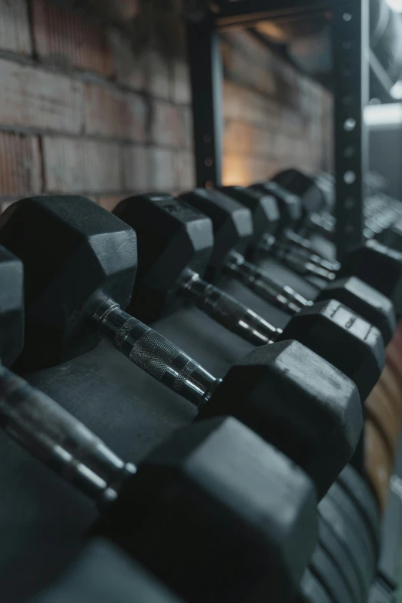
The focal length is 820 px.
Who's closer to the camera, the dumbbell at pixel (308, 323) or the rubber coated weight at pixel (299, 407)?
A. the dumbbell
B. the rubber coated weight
B
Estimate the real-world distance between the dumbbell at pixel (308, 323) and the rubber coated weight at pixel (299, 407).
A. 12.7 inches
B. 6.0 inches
B
